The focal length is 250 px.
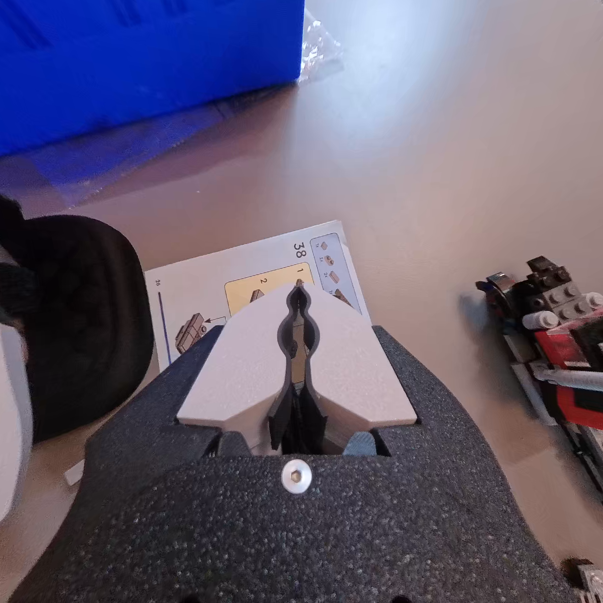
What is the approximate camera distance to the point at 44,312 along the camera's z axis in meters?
0.137

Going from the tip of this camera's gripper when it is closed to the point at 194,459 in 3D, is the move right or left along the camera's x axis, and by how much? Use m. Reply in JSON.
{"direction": "left", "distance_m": 0.022}

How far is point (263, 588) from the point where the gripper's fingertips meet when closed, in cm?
11.9

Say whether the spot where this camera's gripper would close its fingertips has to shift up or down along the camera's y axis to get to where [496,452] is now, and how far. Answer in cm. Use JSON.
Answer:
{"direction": "down", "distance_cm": 8.8}

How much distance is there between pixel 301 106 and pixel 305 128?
1.8cm

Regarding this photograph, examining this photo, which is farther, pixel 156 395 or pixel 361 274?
pixel 361 274

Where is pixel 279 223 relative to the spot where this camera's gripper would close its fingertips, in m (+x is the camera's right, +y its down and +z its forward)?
(-0.012, -0.042, 0.018)

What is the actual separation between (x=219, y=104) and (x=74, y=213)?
12.4cm

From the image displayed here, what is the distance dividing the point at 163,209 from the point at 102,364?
0.101 meters

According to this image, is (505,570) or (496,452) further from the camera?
(496,452)

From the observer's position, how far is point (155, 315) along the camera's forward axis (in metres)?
0.153

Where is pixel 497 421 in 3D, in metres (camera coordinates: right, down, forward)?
(0.106, 0.065, 0.137)

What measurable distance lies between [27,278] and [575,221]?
0.290 metres

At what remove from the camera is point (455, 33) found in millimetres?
186

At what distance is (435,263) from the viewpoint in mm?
155

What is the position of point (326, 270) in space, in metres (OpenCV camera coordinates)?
(0.016, -0.019, 0.156)

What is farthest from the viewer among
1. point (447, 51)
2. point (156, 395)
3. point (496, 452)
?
point (447, 51)

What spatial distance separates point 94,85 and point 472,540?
24.8 centimetres

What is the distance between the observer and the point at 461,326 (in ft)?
0.483

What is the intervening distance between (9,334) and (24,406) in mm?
23

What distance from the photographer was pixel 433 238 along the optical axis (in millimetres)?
158

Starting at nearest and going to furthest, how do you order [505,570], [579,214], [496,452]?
[505,570], [496,452], [579,214]

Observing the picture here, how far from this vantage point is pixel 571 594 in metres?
0.041

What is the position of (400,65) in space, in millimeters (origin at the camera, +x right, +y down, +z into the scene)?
(71, -170, 183)

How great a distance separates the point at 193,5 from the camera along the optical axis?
0.125 metres

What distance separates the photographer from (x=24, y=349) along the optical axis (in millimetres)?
128

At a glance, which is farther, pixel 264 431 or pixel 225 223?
pixel 225 223
